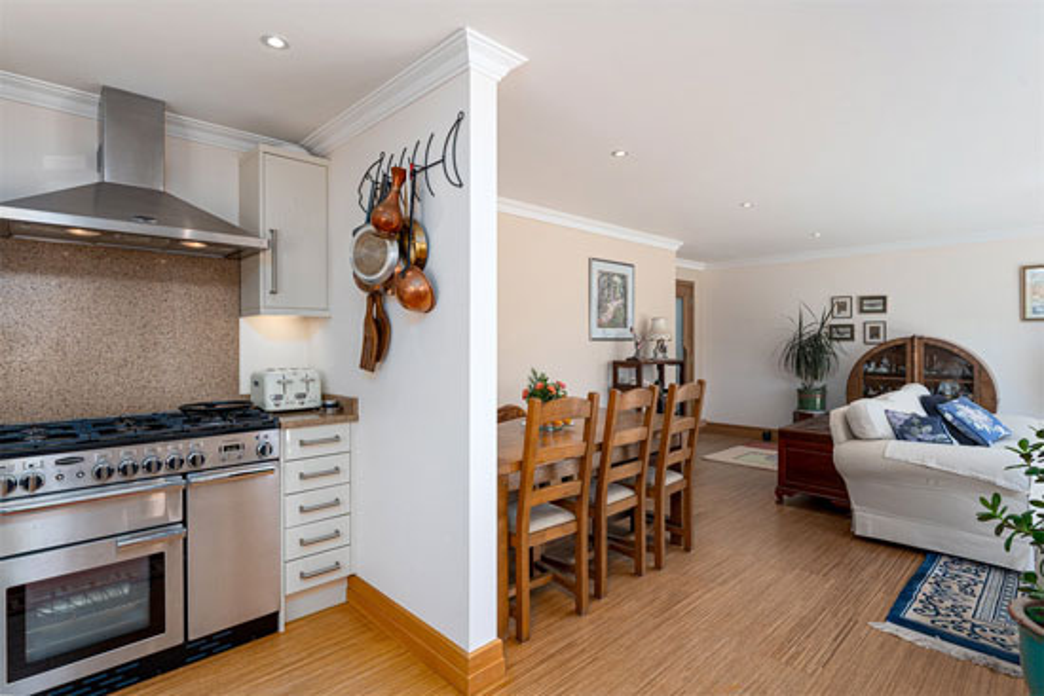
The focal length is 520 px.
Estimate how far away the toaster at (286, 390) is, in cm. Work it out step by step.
Opposite edges: (249, 390), (322, 390)
True size ≈ 38.0 cm
Size in the image = 322 - 249 = 73 px
Distance = focal length × true size / size in the image = 520 × 38.0 / 73 = 270.7 cm
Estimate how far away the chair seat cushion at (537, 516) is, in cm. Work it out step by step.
Opposite edges: (508, 520), (574, 516)
True size ≈ 31.3 cm
Size in the image = √((574 - 508)² + (520 - 516)²) = 66 px
Distance = focal length × true size / size in the image = 520 × 31.3 / 66 = 246.6 cm
